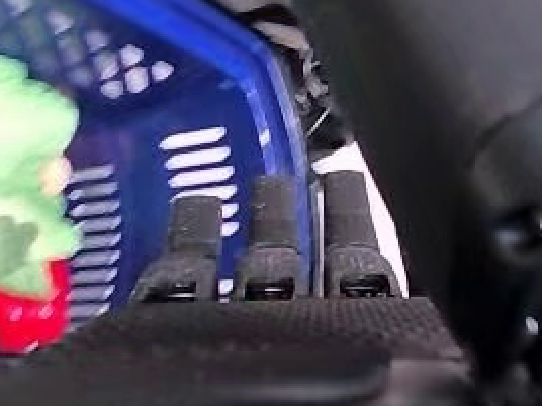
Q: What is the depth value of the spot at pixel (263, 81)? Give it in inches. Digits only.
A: 17.7
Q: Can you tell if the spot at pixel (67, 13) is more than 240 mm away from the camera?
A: yes
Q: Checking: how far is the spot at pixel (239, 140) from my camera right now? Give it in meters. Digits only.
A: 0.460
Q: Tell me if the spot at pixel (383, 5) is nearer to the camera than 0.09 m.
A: yes
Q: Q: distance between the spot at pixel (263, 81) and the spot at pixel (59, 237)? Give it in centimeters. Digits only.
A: 18.7
